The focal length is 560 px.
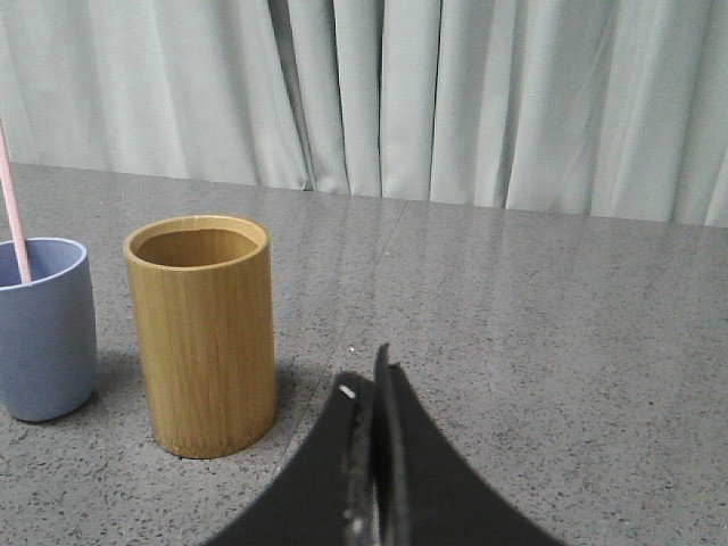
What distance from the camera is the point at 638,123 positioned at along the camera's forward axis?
0.71 meters

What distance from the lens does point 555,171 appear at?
76.7 centimetres

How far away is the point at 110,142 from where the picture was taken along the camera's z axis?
35.39 inches

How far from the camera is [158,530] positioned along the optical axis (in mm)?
299

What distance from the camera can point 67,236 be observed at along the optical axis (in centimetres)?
67.0

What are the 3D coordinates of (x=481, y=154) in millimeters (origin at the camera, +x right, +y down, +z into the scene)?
(170, -148, 785)

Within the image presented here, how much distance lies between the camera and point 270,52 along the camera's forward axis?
2.499 ft

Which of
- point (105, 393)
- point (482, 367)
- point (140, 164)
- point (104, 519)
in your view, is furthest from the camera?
point (140, 164)

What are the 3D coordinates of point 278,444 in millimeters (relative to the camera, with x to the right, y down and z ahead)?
(-52, 117, 358)

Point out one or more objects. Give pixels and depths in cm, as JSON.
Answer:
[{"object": "blue cup", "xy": [42, 325], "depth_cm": 34.1}, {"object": "bamboo cylinder", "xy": [203, 332], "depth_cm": 30.9}]

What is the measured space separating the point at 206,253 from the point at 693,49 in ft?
2.05

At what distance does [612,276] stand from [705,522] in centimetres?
32.2

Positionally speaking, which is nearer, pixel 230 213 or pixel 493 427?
pixel 493 427

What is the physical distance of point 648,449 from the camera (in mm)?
362

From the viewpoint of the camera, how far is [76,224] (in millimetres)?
700

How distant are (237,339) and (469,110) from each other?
1.803ft

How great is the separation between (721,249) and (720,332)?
8.75 inches

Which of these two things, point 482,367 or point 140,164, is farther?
point 140,164
